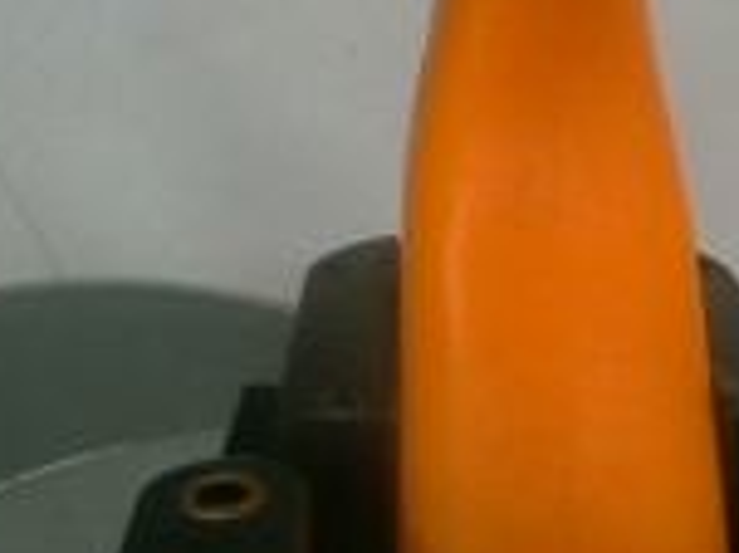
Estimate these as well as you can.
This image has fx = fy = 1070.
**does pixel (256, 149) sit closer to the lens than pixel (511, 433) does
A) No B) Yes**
A

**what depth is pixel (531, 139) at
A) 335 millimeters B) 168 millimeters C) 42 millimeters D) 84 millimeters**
D

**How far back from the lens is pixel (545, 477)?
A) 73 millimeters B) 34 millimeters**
A

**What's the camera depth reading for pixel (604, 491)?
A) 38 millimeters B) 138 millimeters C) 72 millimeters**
C

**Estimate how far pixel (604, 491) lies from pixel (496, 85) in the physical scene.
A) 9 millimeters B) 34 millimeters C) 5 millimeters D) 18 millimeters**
B

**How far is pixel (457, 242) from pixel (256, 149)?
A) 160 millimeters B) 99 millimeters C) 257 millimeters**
A

